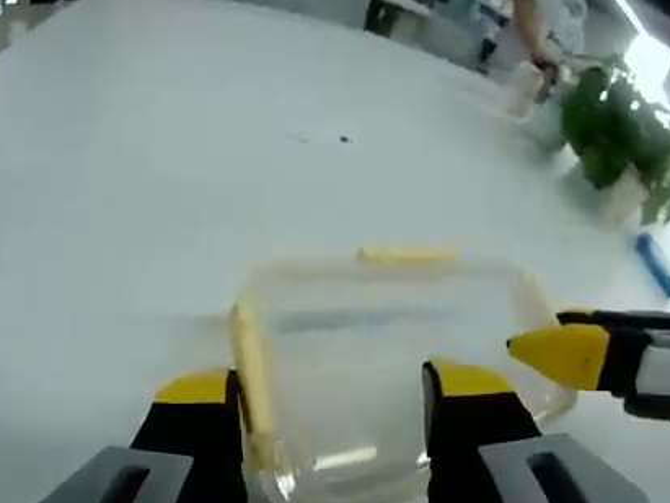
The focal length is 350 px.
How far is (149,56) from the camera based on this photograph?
353 millimetres

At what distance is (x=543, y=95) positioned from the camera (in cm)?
68.8

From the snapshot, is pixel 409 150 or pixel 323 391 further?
pixel 409 150

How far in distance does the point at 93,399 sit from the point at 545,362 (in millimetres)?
211

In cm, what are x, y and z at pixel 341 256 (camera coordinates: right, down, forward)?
(0.5, 0.4, 25.4)

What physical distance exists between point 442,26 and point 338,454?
2.731 metres

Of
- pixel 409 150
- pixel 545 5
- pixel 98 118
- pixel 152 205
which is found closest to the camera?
pixel 152 205

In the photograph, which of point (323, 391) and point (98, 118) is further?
point (98, 118)

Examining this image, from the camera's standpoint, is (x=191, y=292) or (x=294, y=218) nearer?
(x=191, y=292)

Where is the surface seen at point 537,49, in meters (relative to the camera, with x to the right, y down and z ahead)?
(0.822, -0.780, 1.033)

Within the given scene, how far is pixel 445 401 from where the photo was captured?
87mm

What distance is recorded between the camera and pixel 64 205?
0.188 metres

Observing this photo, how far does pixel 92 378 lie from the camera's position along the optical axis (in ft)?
0.451

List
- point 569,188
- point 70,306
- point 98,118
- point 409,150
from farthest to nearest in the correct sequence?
point 569,188
point 409,150
point 98,118
point 70,306

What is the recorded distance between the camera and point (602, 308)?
33.9 cm

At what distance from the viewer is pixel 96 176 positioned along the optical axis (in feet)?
0.704

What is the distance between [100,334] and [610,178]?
2.481 ft

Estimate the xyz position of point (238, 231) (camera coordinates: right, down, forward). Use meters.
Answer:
(-0.067, -0.013, 0.235)

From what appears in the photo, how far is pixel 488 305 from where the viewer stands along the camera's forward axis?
0.266 metres

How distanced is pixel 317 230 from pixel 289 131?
13.4cm

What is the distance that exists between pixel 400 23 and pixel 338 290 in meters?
3.683

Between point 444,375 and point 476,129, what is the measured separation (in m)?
0.568

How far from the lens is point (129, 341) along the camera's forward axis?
0.523ft
